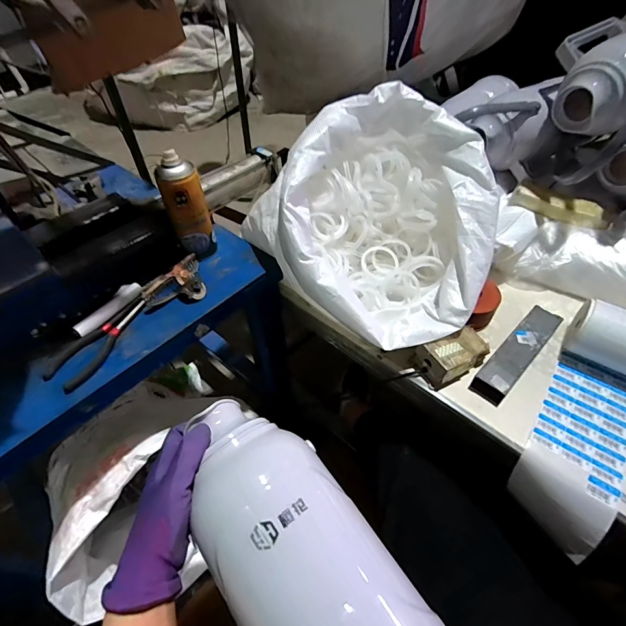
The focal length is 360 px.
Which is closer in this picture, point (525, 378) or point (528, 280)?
point (525, 378)

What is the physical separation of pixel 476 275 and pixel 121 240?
572 mm

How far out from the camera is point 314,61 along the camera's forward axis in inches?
33.69

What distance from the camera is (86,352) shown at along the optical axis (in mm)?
523

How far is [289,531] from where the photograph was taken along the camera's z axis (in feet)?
1.12

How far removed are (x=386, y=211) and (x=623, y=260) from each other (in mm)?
403

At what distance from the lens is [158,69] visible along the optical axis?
7.388 ft

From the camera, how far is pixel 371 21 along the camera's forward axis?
28.50 inches

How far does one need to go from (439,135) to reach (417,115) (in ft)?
0.16

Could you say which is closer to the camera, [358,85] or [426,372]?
[426,372]

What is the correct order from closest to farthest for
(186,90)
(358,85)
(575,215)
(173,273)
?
1. (173,273)
2. (575,215)
3. (358,85)
4. (186,90)

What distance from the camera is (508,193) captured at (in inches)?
29.51

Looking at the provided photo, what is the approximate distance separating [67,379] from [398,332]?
1.540ft

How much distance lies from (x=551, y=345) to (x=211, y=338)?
889 millimetres

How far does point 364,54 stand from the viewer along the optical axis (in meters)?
0.80

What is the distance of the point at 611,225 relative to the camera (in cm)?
67.9

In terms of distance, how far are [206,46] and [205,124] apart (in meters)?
0.45

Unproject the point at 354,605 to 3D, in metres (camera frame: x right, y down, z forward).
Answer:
(0.036, 0.256, 0.318)

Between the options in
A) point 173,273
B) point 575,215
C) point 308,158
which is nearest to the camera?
point 308,158

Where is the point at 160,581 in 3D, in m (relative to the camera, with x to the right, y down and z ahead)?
(-0.134, 0.234, 0.317)

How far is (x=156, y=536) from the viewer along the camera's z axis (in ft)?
1.07

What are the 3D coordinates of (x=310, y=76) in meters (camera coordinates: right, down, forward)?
(-0.007, -0.606, 0.929)

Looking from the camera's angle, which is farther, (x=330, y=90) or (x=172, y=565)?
(x=330, y=90)
